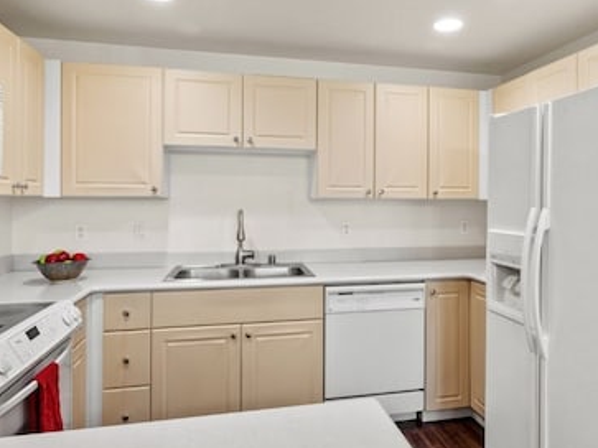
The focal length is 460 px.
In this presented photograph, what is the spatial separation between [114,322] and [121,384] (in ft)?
1.05

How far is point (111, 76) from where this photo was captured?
274 centimetres

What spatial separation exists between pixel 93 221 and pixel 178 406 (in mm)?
1296

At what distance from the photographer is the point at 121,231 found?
306 centimetres

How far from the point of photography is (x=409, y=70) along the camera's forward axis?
3330 millimetres

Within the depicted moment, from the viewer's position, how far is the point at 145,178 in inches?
110

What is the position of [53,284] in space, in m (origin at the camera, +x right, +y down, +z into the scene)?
(-1.27, 0.31, 2.53)

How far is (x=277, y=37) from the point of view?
9.06ft

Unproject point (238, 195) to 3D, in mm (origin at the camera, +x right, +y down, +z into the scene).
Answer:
(-399, -205, 3160)

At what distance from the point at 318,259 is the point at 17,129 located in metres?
1.92

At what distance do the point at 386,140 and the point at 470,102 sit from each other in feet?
2.26

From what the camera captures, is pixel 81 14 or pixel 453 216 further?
pixel 453 216

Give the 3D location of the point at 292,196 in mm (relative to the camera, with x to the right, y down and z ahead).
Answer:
(-30, -198, 3214)

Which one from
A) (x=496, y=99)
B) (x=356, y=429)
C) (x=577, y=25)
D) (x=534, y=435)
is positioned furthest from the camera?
(x=496, y=99)

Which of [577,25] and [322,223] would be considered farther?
[322,223]

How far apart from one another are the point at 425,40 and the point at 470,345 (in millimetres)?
1905

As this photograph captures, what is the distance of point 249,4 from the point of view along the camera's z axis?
2.31m

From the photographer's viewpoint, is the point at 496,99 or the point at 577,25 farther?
the point at 496,99

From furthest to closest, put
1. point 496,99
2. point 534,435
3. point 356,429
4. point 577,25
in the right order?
point 496,99, point 577,25, point 534,435, point 356,429

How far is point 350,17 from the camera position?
2.43 meters

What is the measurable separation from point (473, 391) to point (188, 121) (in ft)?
7.80

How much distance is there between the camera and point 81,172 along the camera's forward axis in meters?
2.75

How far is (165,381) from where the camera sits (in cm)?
249
